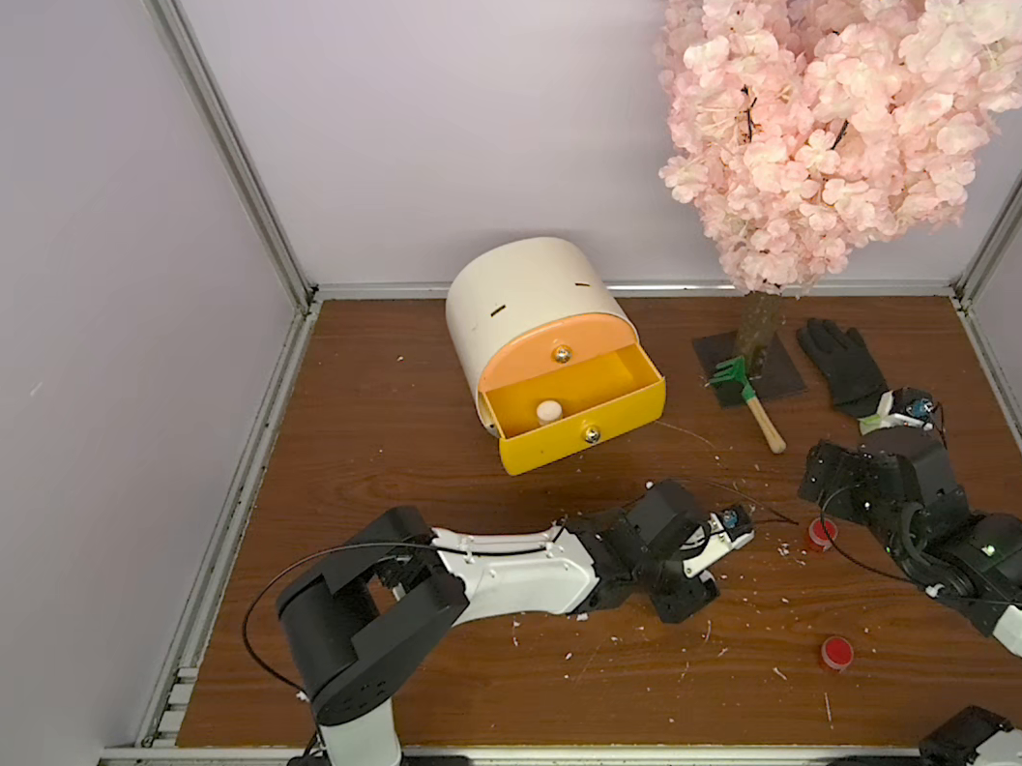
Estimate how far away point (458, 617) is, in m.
0.48
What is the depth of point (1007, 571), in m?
0.52
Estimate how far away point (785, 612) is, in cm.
87.5
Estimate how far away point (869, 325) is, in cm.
117.6
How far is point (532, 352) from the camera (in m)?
0.84
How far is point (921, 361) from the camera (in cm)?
112.5
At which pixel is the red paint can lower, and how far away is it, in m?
(837, 651), 0.814 m
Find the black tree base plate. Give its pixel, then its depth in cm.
(775, 375), 110.5 cm
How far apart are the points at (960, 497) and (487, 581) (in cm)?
38.8
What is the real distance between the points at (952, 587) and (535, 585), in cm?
32.0
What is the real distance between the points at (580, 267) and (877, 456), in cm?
44.7
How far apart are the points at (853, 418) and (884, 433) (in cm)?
46.5
